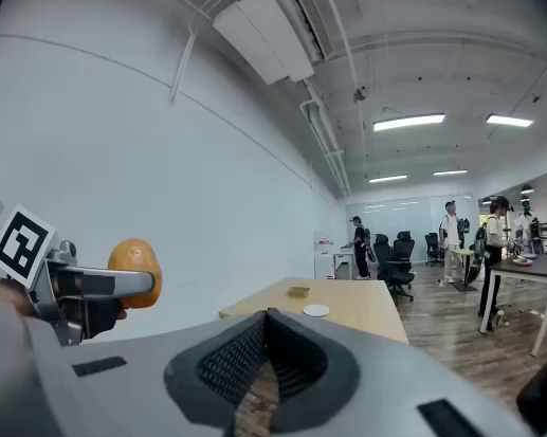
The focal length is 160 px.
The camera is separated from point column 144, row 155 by 581 millimeters.
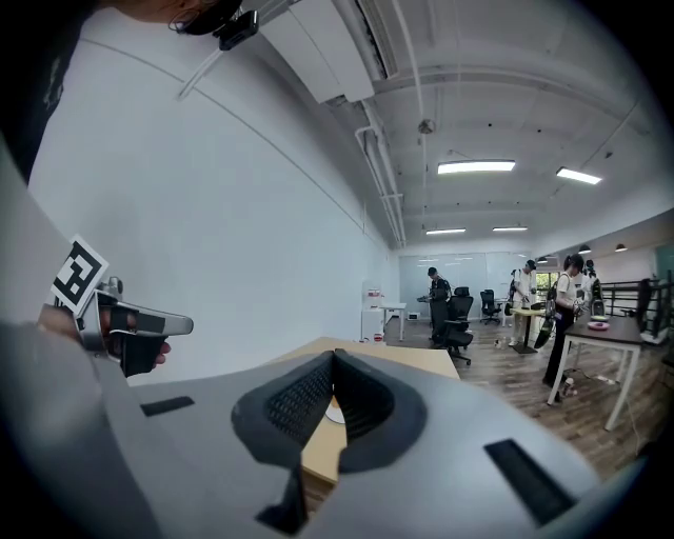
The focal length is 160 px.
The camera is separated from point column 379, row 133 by 1293 millimeters.
